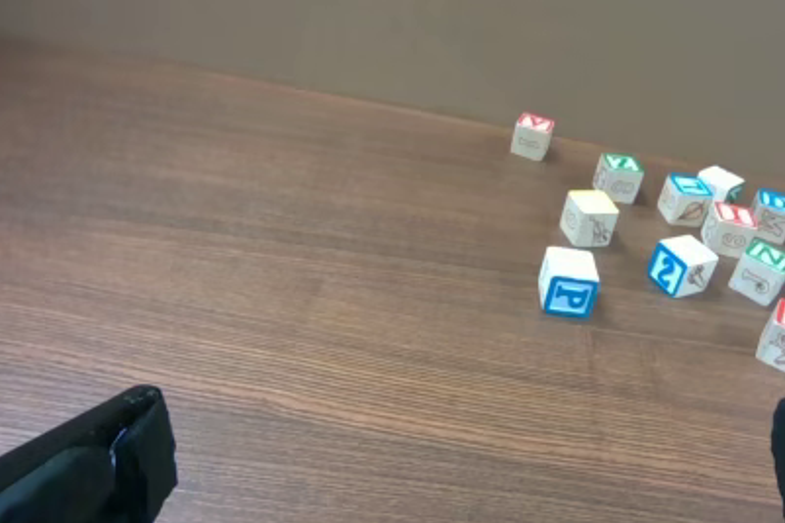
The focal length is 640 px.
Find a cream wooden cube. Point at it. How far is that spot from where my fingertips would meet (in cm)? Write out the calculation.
Where the fingertips would meet: pixel (480, 419), depth ≈ 9.5 cm
Cream wooden cube: pixel (590, 212), depth ≈ 45.2 cm
Ahead = object depth − fingertip depth = 45.2 − 9.5 = 35.7 cm
Right of the fingertips ≈ 7.4 cm
Down from the fingertips ≈ -2.1 cm
Straight-line distance = √(ahead² + right² + down²) = √(35.7² + 7.4² + (-2.1)²) = 36.5 cm
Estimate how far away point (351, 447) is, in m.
0.284
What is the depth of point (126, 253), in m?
0.369
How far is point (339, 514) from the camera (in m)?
0.257
